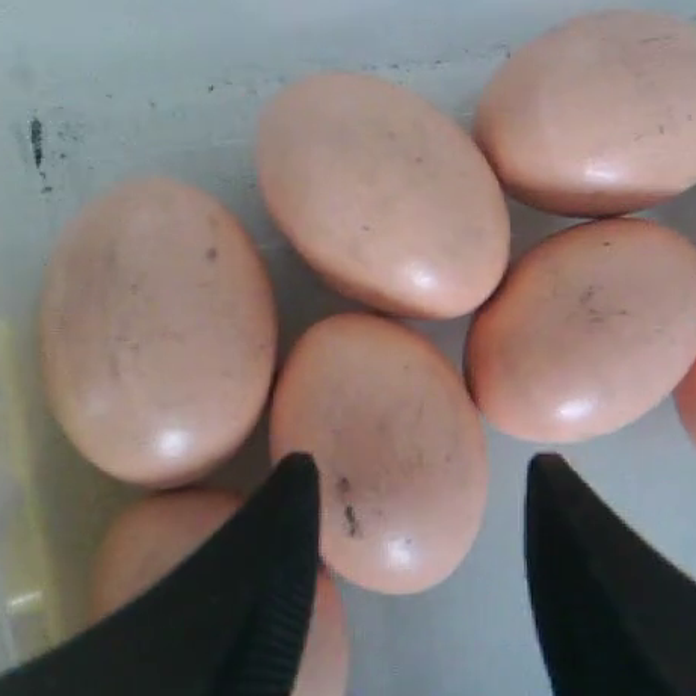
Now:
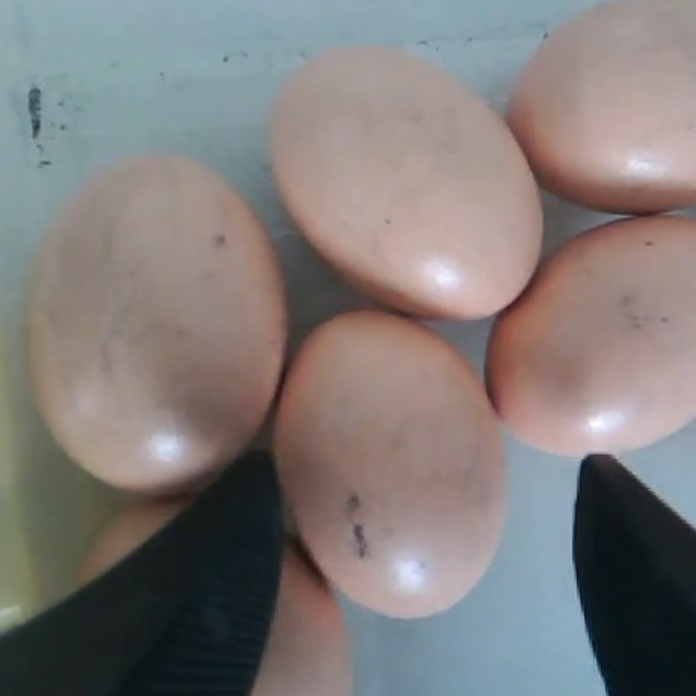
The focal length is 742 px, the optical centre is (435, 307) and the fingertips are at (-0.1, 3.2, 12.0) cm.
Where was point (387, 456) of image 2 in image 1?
[374, 443]
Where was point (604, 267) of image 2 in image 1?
[568, 268]
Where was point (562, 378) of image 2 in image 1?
[533, 370]
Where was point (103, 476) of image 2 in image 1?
[113, 471]
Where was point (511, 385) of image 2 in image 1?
[487, 378]
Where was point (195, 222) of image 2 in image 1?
[189, 238]
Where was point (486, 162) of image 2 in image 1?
[454, 174]
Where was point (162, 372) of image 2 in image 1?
[165, 374]
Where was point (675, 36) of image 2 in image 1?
[621, 56]
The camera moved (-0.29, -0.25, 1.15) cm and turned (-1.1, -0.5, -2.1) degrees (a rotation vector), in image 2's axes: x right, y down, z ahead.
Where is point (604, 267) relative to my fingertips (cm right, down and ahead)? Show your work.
Same point in image 1: (568, 268)
Lens distortion: small
With the camera's turn undone = (568, 268) rotated by (1.1, 0.5, 2.1) degrees = (576, 259)
Disparity in x = 576 − 604 = -28 px
Pixels from centre = 576 − 435 = 141 px
Depth = (focal length × move right − pixels from centre × move ahead) / disparity = (742 × (-0.29) − 141 × 1.15) / (-28) = (-215.18 − 162.15) / (-28) = -377.33 / (-28) = 13.5 cm
Right of the camera = (x − centre x) × depth / focal length = (604 − 435) × 13.5 / 742 = 3.1 cm
Down from the camera = (y − centre y) × depth / focal length = (267 − 307) × 13.5 / 742 = -0.7 cm
Offset = (right, down, depth) − fingertips = (3.1, -0.7, 13.5) − (-0.1, 3.2, 12.0) = (3.2, -3.9, 1.5) cm
Is that point where the fingertips would close? no
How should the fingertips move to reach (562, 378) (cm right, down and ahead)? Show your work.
Same point in image 1: (533, 370)
Lens distortion: small
With the camera's turn undone = (533, 370) rotated by (1.1, 0.5, 2.1) degrees = (537, 359)
Disparity in x = 537 − 562 = -25 px
Pixels from centre = 537 − 435 = 102 px
Depth = (focal length × move right − pixels from centre × move ahead) / disparity = (742 × (-0.29) − 102 × 1.15) / (-25) = (-215.18 − 117.3) / (-25) = -332.48 / (-25) = 13.3 cm
Right of the camera = (x − centre x) × depth / focal length = (562 − 435) × 13.3 / 742 = 2.3 cm
Down from the camera = (y − centre y) × depth / focal length = (378 − 307) × 13.3 / 742 = 1.3 cm
Offset = (right, down, depth) − fingertips = (2.3, 1.3, 13.3) − (-0.1, 3.2, 12.0) = (2.4, -1.9, 1.3) cm
Is that point where the fingertips would close? no
